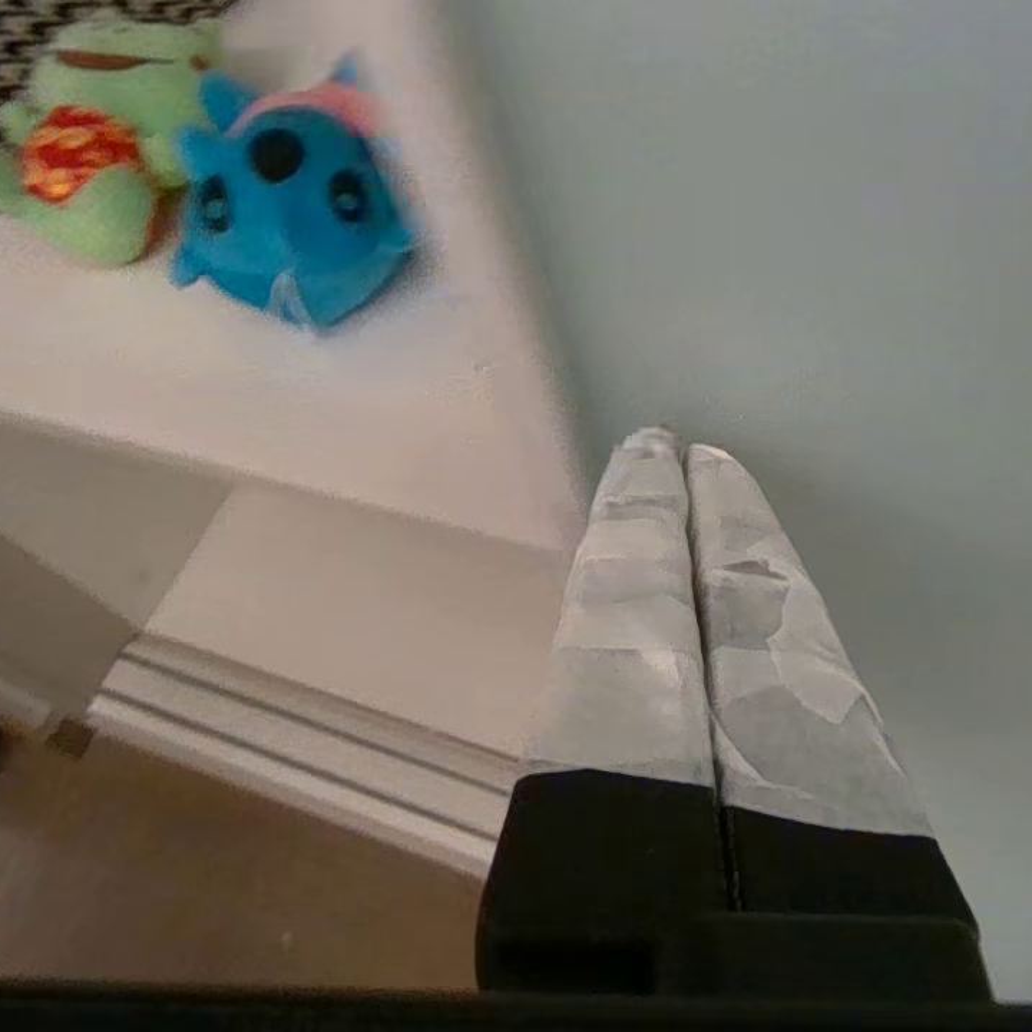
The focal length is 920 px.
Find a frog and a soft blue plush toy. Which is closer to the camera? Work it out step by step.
Frog: at (79, 177), depth ≈ 54.1 cm
Soft blue plush toy: at (295, 231), depth ≈ 47.0 cm
Depths: 47.0 < 54.1
Closer to the camera: soft blue plush toy
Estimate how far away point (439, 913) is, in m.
0.88
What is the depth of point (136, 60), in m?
0.57
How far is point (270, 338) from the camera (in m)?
0.53
